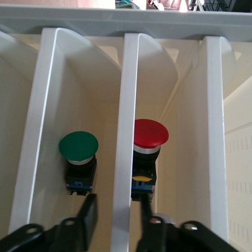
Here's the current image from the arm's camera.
The distance separating the green-capped button @ (78, 145) and the red button @ (149, 134) is roughly 7.4cm.
Out of the green-capped button @ (78, 145) and the red button @ (149, 134), the one further from the camera is the green-capped button.
Seen from the camera, the spot at pixel (217, 68) lies at a depth of 15.7cm.
Along the camera's viewing axis, the spot at pixel (224, 148) is 14.3cm out.
